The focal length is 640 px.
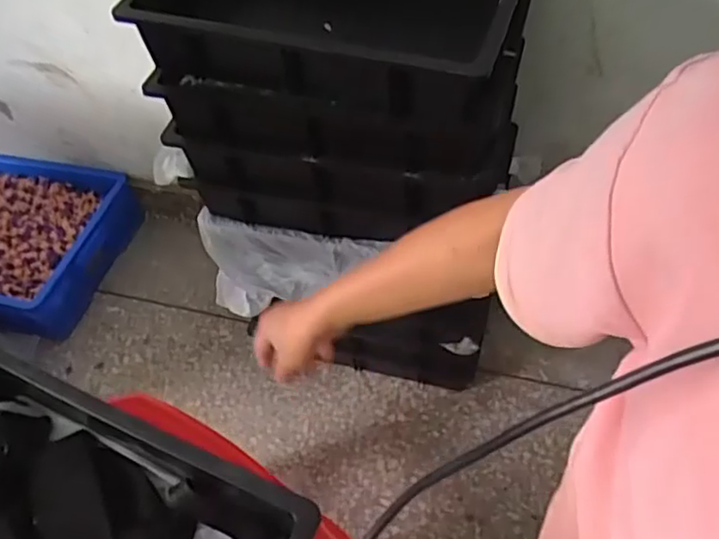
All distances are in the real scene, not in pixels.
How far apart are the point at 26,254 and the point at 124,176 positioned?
26.8 cm

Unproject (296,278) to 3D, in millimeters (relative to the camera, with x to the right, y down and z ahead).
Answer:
(-98, 13, 985)

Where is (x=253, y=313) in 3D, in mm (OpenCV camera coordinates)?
(-180, 74, 1079)

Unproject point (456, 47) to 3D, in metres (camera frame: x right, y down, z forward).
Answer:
(0.143, -0.330, 0.949)

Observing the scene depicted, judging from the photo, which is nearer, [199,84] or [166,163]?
[199,84]

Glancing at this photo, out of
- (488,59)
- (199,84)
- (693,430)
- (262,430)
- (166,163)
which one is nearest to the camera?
(693,430)

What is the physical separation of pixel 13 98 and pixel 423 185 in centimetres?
106.1

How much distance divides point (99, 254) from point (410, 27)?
0.897m

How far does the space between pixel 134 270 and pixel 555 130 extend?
960 millimetres

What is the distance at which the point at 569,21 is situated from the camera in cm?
89.3

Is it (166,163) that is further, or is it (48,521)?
(166,163)

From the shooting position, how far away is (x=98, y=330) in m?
1.345

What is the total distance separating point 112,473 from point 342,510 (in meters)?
0.515

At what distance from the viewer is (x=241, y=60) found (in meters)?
0.727

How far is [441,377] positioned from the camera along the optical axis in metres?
1.168

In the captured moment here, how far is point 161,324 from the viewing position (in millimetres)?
1355

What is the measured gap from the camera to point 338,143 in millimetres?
755

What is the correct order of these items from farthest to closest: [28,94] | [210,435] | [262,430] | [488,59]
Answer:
1. [28,94]
2. [262,430]
3. [210,435]
4. [488,59]

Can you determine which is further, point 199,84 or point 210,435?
point 199,84

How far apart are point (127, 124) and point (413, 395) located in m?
0.803

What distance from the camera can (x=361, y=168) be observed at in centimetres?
77.0

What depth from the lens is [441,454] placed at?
1.142 metres

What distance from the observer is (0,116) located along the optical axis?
1.420 m
